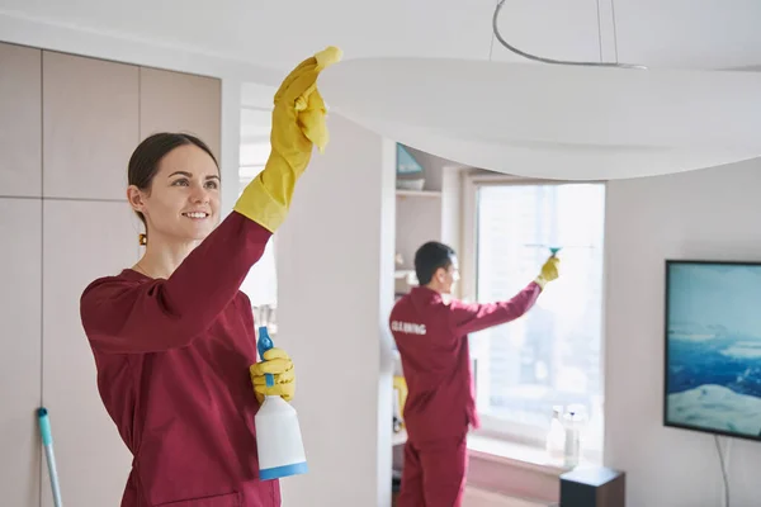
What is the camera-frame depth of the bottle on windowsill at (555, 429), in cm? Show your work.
Edge pixels: (558, 405), (554, 457)
True size across the view ≈ 26.1 cm
Size in pixels = √((558 - 554)² + (457 - 405)²) = 52 px
Focal length ≈ 820 px
Distance = focal length · true size / size in pixels = 820 · 26.1 / 52 = 411.6 cm
